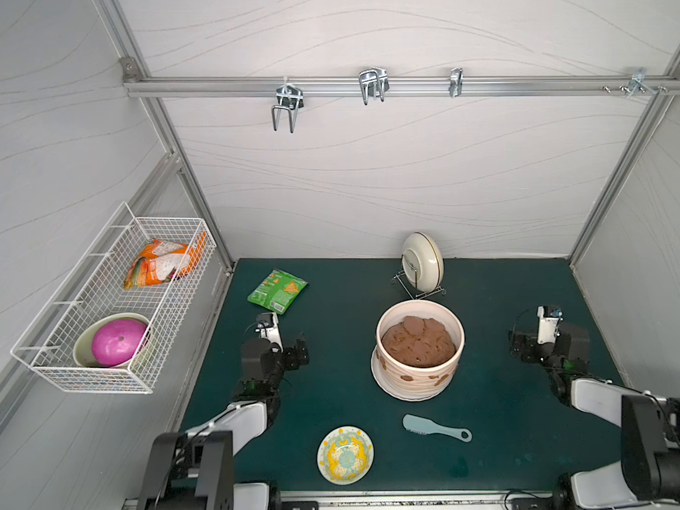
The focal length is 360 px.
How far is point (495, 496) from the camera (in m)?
0.795
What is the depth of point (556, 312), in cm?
81.6
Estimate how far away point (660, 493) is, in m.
0.442
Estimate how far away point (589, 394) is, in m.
0.632
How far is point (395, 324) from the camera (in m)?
0.940
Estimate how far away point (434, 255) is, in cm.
99.7
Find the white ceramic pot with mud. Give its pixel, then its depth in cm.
(418, 350), 89.0 cm
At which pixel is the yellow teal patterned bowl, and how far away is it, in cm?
(344, 452), 83.1 cm
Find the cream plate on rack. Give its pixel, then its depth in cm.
(422, 265), 101.2 cm
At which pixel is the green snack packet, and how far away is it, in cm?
(278, 291), 111.5 cm
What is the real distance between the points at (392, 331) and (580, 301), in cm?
63.6
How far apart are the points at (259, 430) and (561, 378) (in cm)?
57.6
